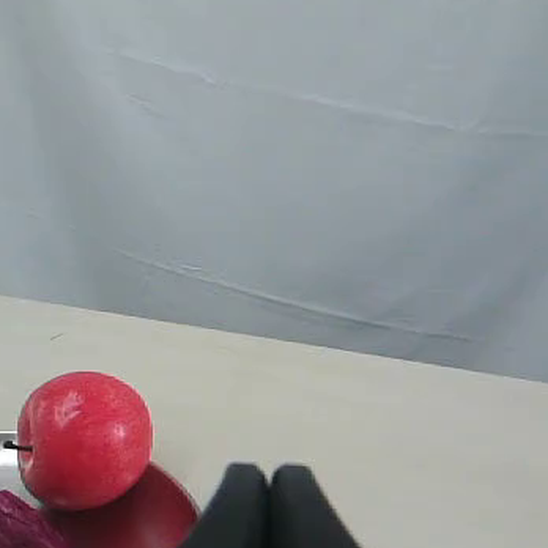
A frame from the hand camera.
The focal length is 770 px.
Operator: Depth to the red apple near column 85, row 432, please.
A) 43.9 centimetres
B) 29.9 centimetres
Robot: A) 43.9 centimetres
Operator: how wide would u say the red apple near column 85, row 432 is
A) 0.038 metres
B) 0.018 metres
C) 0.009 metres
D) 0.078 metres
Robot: D) 0.078 metres
